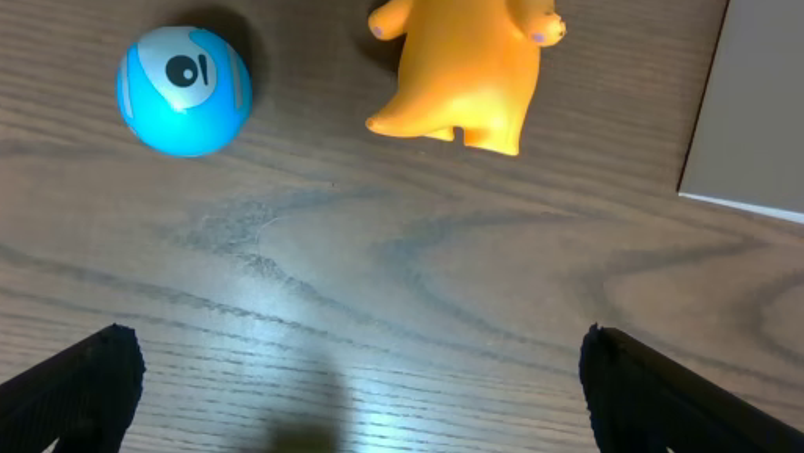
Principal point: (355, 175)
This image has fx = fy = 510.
Question: If the camera's axes are x forward, y right, z down, what are the coordinates of the yellow toy relative to the camera, in cm?
Answer: [20.9, 4.9, -6.5]

Question: The blue ball's position minus the fingertip position, in camera axes x forward, y right, z down, units of cm: what is it?
Answer: [11.2, -6.9, -7.2]

